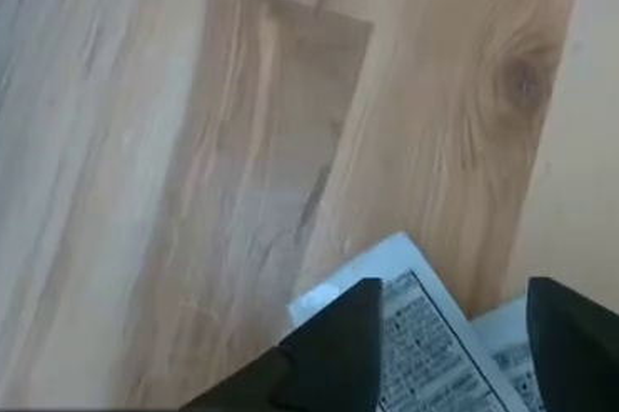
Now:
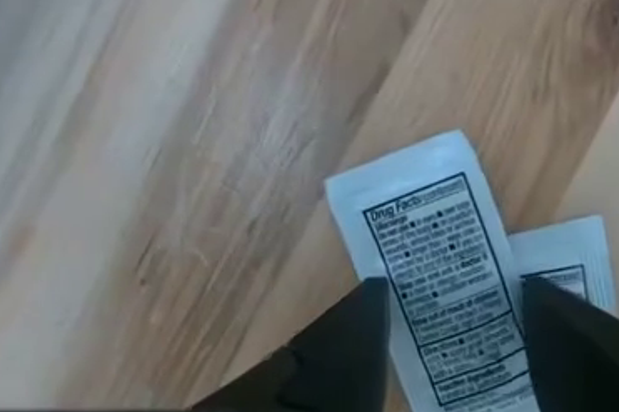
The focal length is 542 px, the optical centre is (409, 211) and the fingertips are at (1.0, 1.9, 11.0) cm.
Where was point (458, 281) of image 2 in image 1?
[432, 372]
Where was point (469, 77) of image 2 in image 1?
[401, 166]
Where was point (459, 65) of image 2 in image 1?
[390, 155]
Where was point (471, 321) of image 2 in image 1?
[452, 408]
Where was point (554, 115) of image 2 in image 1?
[486, 181]
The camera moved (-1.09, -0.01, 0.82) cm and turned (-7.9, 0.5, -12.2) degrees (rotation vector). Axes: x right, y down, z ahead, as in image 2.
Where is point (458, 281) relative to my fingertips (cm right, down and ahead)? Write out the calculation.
Match in image 1: (432, 372)
Lens distortion: small
Without the rotation = (432, 372) rotated by (7.9, -0.5, 12.2) degrees = (401, 295)
Shift in x = 401 - 458 = -57 px
Pixels from centre = 401 - 409 = -8 px
Depth = (focal length * move right - pixels from centre * move ahead) / shift = (542 * (-1.09) - (-8) * 0.82) / (-57) = (-590.78 - (-6.56)) / (-57) = -584.22 / (-57) = 10.2 cm
Right of the camera = (x - centre x) * depth / focal length = (458 - 409) * 10.2 / 542 = 0.9 cm
Down from the camera = (y - centre y) * depth / focal length = (281 - 211) * 10.2 / 542 = 1.3 cm
Offset = (right, down, depth) - fingertips = (0.9, 1.3, 10.2) - (1.0, 1.9, 11.0) = (-0.1, -0.6, -0.8) cm
Between the fingers? yes
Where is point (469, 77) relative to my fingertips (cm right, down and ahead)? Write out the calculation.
Match in image 1: (401, 166)
Lens distortion: small
Without the rotation = (401, 166) rotated by (7.9, -0.5, 12.2) degrees = (414, 89)
Shift in x = 414 - 469 = -55 px
Pixels from centre = 414 - 409 = 5 px
Depth = (focal length * move right - pixels from centre * move ahead) / shift = (542 * (-1.09) - 5 * 0.82) / (-55) = (-590.78 - 4.1) / (-55) = -594.88 / (-55) = 10.8 cm
Right of the camera = (x - centre x) * depth / focal length = (469 - 409) * 10.8 / 542 = 1.2 cm
Down from the camera = (y - centre y) * depth / focal length = (77 - 211) * 10.8 / 542 = -2.7 cm
Offset = (right, down, depth) - fingertips = (1.2, -2.7, 10.8) - (1.0, 1.9, 11.0) = (0.2, -4.6, -0.2) cm
Between the fingers? no
